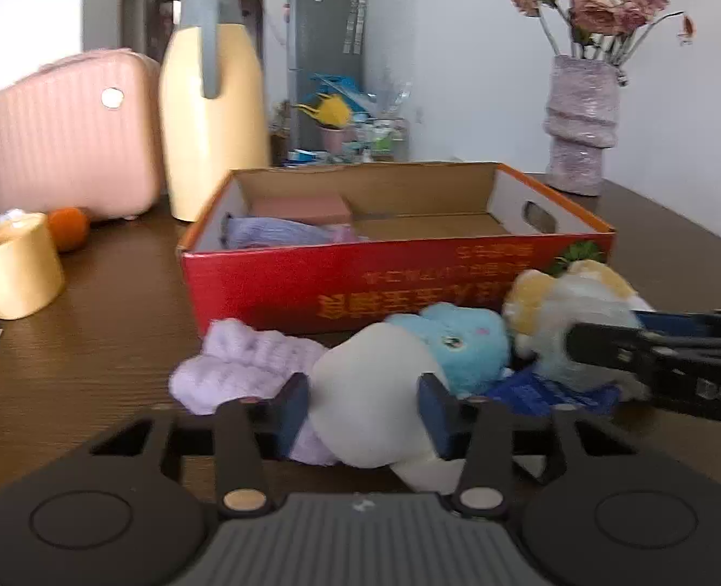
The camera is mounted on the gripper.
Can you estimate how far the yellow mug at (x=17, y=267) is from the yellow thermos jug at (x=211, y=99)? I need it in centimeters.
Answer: 28.2 cm
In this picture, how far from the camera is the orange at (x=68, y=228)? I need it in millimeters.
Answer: 409 mm
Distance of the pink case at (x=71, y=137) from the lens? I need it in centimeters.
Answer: 40.8 cm
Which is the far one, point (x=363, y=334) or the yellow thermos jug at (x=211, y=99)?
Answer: the yellow thermos jug at (x=211, y=99)
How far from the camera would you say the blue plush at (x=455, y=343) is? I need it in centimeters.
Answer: 22.0 cm
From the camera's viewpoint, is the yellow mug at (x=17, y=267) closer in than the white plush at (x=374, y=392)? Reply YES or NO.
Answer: NO
